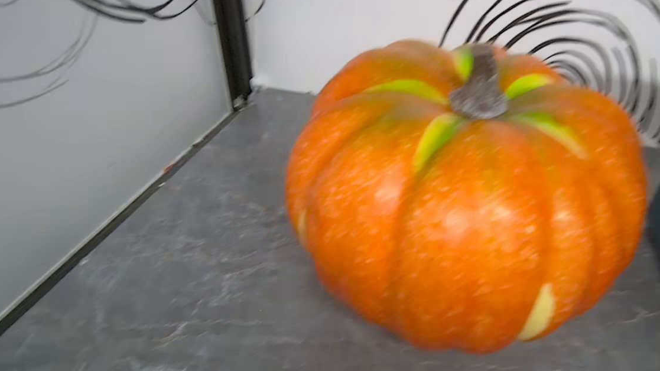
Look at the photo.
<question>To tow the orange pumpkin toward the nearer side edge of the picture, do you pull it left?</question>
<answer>no</answer>
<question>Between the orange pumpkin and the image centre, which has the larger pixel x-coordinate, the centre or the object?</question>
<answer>the object</answer>
